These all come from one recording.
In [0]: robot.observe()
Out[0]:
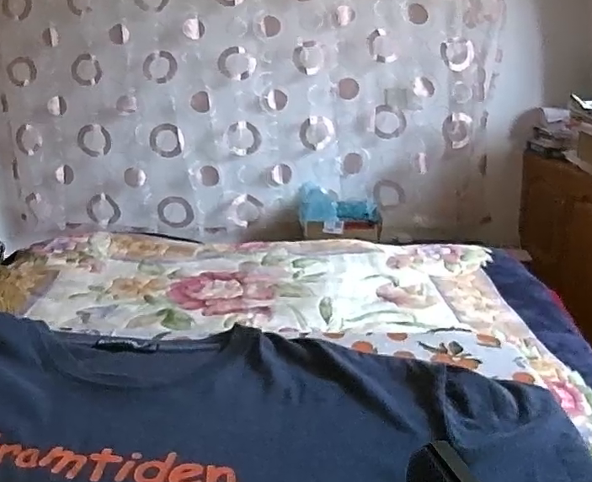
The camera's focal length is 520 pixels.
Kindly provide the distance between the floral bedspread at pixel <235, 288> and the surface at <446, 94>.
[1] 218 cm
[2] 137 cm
[2] 137 cm
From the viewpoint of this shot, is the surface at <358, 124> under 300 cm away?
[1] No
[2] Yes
[2] Yes
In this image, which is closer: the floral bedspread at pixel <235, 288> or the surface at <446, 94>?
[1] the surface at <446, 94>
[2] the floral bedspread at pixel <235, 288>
[2] the floral bedspread at pixel <235, 288>
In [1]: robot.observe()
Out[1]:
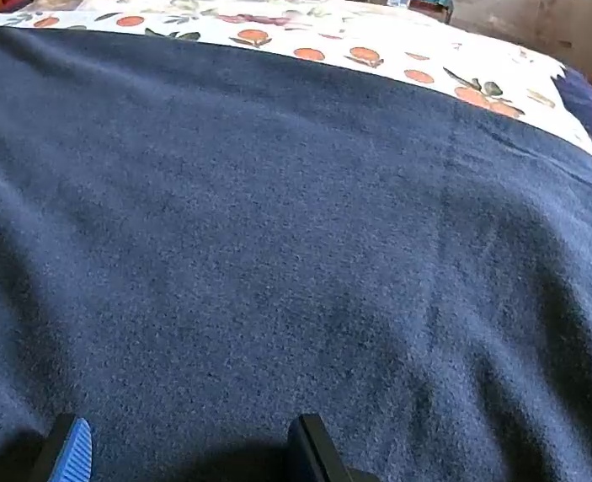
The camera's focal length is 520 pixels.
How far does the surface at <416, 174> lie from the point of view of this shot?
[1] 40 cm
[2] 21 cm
[2] 21 cm
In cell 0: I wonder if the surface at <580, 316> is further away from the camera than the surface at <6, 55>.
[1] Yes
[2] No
[2] No
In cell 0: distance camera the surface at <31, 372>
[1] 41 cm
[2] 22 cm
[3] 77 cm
[1] 41 cm
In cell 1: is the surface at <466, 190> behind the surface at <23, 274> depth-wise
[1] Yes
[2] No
[1] Yes
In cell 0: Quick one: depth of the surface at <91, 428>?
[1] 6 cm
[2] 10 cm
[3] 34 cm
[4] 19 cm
[3] 34 cm
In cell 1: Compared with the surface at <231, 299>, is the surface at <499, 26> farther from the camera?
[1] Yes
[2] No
[1] Yes
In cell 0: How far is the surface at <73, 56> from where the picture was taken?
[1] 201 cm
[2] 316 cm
[1] 201 cm
